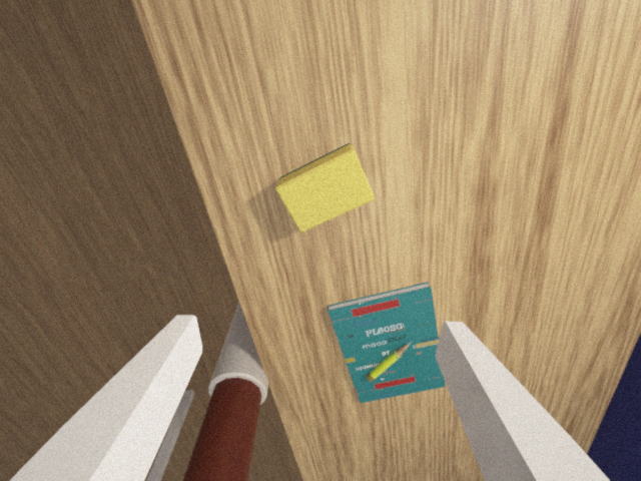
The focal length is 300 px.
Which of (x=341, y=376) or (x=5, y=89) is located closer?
(x=341, y=376)

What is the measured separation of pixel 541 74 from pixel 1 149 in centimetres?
149.9

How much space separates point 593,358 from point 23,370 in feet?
7.342

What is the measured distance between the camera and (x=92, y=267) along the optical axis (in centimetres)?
124.1

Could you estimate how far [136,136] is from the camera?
1009 mm

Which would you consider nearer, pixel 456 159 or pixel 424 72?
pixel 424 72

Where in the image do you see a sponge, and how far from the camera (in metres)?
(325, 188), 0.298 metres

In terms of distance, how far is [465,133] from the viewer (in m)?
0.312

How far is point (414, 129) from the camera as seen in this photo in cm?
31.0

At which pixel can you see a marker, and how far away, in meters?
[387, 363], 0.437 meters

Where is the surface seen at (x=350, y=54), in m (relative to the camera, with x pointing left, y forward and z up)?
(-0.027, 0.278, 0.172)

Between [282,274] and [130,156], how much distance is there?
950 millimetres

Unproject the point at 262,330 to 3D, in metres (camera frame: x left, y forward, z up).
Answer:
(0.083, 0.432, -0.129)

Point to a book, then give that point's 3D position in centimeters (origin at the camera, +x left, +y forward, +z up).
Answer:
[386,333], at (-9.3, 42.3, -13.1)

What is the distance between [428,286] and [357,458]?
0.422 metres

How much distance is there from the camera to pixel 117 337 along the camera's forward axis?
1.420 meters

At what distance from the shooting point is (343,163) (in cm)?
28.7

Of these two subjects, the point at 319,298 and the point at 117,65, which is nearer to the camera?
the point at 319,298

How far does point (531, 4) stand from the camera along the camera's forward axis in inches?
10.36

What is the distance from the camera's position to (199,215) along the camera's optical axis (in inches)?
45.01
